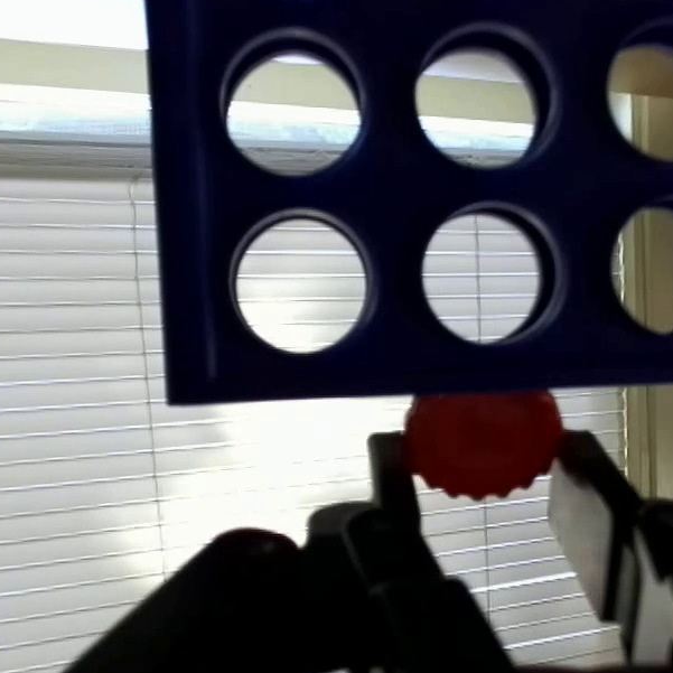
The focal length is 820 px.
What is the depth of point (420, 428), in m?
0.154
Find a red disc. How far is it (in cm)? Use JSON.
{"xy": [482, 431], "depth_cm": 15.3}
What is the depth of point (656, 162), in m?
0.148
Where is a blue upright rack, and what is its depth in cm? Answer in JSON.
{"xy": [386, 370], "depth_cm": 14.7}
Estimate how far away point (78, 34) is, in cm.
62.5
